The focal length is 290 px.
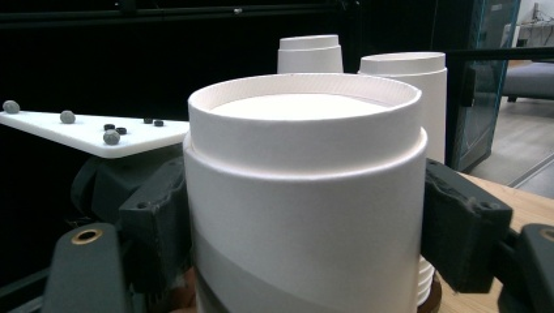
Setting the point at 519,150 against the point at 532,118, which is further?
the point at 532,118

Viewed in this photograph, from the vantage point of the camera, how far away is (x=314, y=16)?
1.31m

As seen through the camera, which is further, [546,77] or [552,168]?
[546,77]

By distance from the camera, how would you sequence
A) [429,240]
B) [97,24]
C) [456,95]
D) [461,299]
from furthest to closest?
[456,95]
[97,24]
[461,299]
[429,240]

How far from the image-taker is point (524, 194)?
0.43 m

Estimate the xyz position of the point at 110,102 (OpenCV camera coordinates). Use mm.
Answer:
(-570, -185, 970)

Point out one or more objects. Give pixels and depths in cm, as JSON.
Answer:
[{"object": "cup", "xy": [303, 196], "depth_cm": 5.4}]

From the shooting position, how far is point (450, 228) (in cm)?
7.3

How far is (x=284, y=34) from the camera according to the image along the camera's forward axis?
1.26 meters

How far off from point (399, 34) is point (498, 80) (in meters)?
0.90

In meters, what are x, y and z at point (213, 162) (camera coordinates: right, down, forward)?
(-0.013, 0.001, 0.060)

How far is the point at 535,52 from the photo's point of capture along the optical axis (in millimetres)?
908

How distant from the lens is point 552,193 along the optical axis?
4.991 feet

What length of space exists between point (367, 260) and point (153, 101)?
111.8 cm

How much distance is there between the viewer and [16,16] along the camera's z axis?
0.77 m

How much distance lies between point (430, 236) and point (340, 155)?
1.87 inches

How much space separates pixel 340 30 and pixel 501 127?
2038 millimetres

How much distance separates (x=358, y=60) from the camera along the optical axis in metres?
1.45
